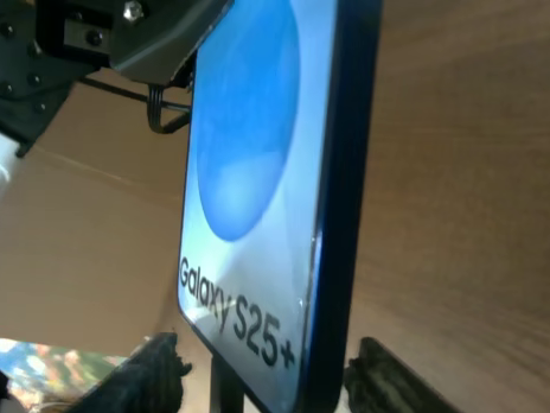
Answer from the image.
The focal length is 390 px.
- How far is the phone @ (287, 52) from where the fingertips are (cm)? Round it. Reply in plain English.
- The distance separating the phone @ (287, 52) from the fingertips is 7 cm.
